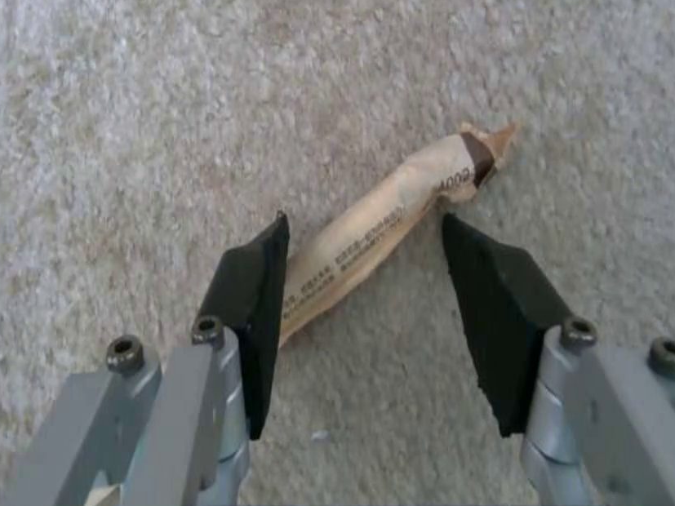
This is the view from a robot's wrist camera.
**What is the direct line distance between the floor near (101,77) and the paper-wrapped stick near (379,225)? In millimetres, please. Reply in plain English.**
Roughly 110 mm in a straight line.

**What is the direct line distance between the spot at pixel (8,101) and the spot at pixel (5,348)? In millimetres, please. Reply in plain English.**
Roughly 71 mm in a straight line.

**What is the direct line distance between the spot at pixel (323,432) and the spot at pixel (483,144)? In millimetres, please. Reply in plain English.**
Roughly 79 mm in a straight line.

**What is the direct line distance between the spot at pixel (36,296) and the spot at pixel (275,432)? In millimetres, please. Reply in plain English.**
Roughly 94 mm in a straight line.

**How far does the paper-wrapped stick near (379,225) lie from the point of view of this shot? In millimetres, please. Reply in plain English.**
Its depth is about 117 mm.

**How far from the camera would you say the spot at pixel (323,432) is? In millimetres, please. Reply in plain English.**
Around 117 mm.

